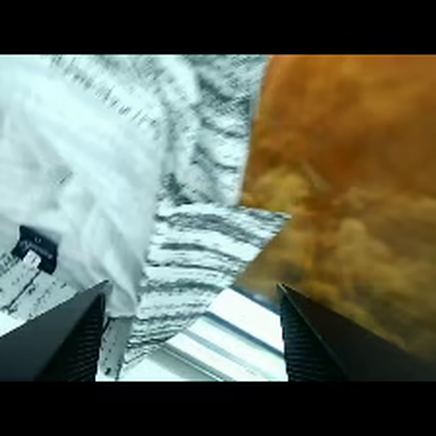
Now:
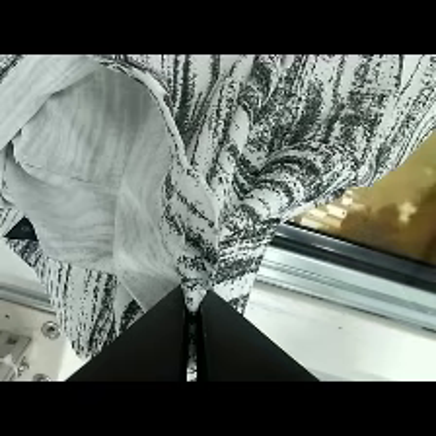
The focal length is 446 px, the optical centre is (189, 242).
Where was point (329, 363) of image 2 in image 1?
out of view
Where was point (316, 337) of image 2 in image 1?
out of view
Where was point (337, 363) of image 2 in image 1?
out of view
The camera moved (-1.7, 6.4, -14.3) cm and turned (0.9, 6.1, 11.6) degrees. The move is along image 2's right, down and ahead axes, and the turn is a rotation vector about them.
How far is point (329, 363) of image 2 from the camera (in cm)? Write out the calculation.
Match in image 1: out of view, so can't triangulate
Estimated depth ≈ 46.8 cm
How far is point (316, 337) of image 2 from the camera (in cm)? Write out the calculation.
Match in image 1: out of view, so can't triangulate
Estimated depth ≈ 46.0 cm
